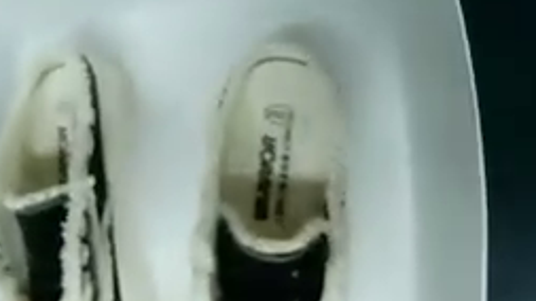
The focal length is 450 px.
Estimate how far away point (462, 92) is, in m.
0.14
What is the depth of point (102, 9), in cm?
29.3
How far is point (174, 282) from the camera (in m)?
0.31
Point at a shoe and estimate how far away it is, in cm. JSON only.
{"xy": [274, 208], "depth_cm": 27.1}
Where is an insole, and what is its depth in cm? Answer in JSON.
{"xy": [282, 124], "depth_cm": 26.1}
